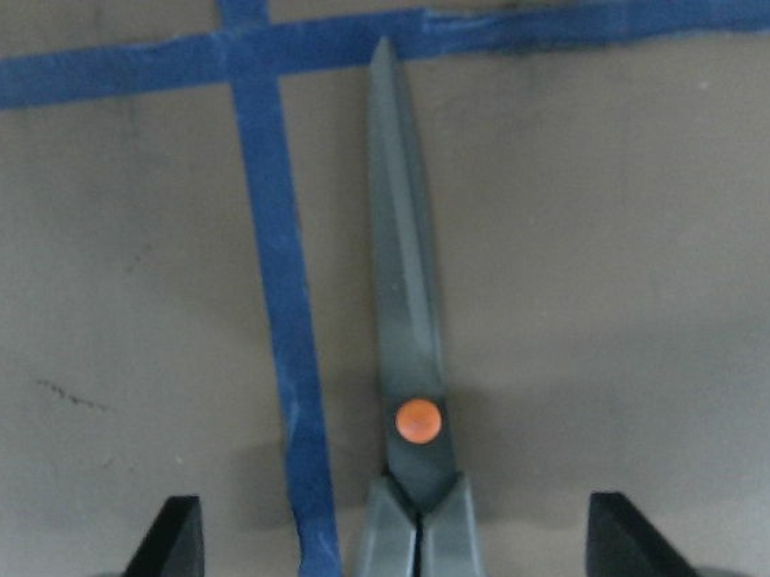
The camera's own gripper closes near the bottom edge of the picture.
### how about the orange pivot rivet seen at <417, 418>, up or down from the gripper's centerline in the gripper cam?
up

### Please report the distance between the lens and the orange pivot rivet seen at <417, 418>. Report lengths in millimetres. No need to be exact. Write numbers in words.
one hundred forty-four millimetres

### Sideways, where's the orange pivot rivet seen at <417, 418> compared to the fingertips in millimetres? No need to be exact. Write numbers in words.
five millimetres right

